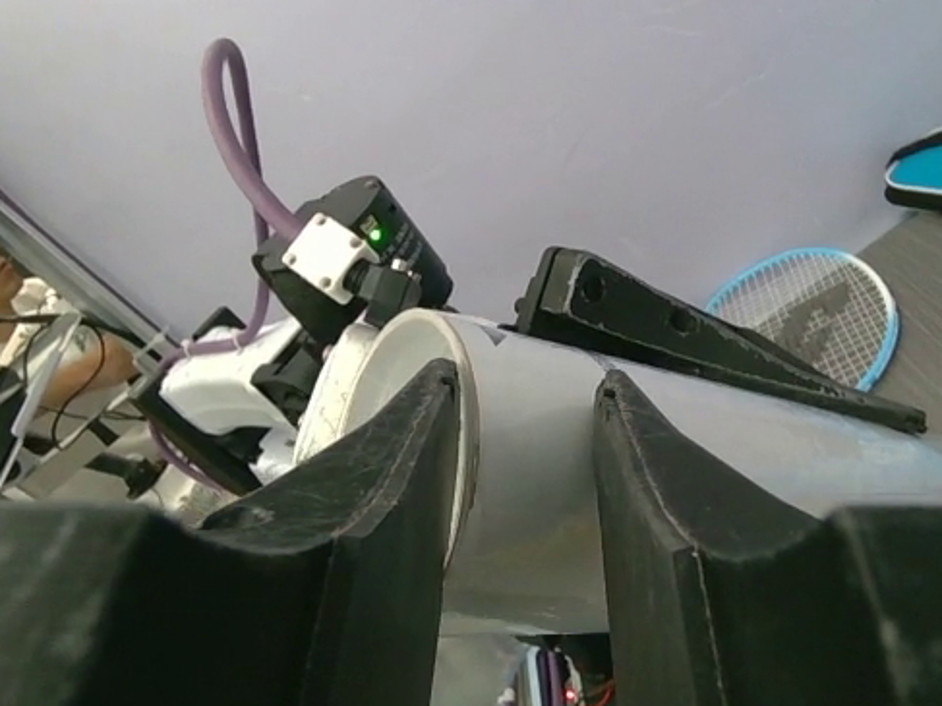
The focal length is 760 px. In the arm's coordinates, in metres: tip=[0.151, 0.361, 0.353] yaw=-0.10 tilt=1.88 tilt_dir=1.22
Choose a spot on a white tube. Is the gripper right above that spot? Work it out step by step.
White tube: pixel (525, 573)
Going straight down, the gripper lands at: (524, 384)
Offset right in the picture ≈ -0.017 m
Offset up in the picture ≈ -0.022 m
Picture right, in the arm's axes = (cos(yaw), sin(yaw)) = (cos(-0.10), sin(-0.10)) = (0.995, -0.100)
Picture up, in the arm's axes = (-sin(yaw), cos(yaw)) = (0.100, 0.995)
Move = offset right × picture right + offset up × picture up = -0.017 × (0.995, -0.100) + (-0.022) × (0.100, 0.995) = (-0.019, -0.020) m
Target = tip + move = (0.151, 0.361) + (-0.019, -0.020) = (0.132, 0.341) m
Distance to move = √((-0.019)² + (-0.020)²) = 0.028 m
Lined up (within 0.02 m)? 0.028 ≥ 0.02, so no
